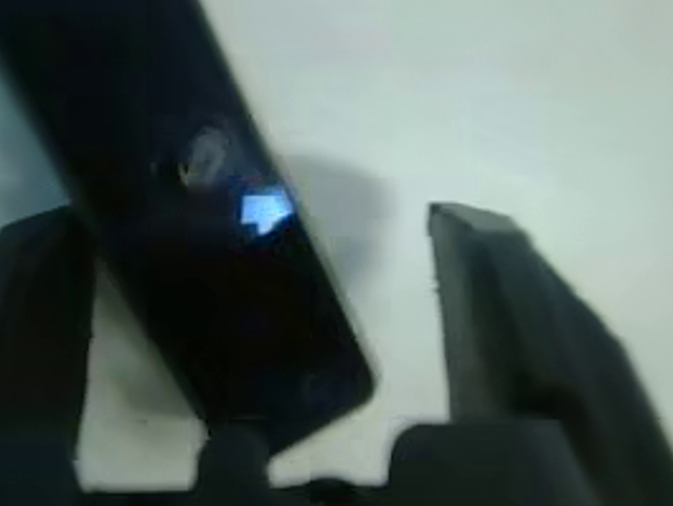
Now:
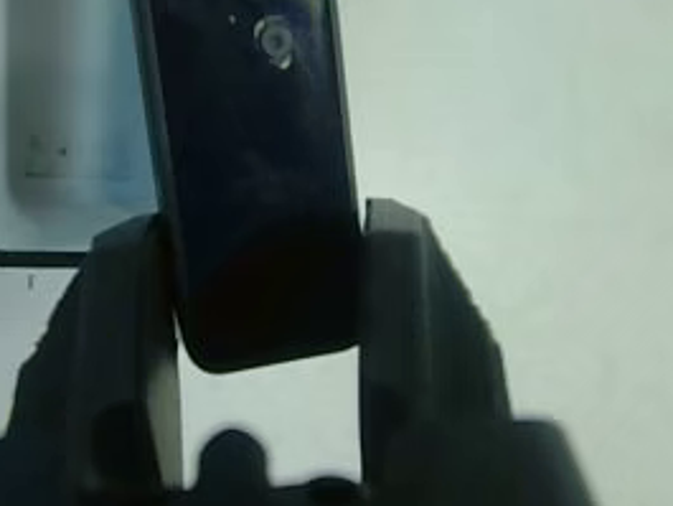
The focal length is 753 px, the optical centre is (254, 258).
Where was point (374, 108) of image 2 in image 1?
out of view
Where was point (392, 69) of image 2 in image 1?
out of view
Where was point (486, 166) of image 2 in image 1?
out of view
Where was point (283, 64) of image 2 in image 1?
moved
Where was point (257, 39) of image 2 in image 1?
moved
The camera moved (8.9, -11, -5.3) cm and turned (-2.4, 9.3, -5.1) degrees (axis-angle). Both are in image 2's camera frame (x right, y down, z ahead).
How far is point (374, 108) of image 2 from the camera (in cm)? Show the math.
Same point in image 1: out of view, so can't triangulate
Depth by eye ≈ 19.1 cm
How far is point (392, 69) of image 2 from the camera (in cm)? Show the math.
Same point in image 1: out of view, so can't triangulate
Depth by eye ≈ 18.9 cm
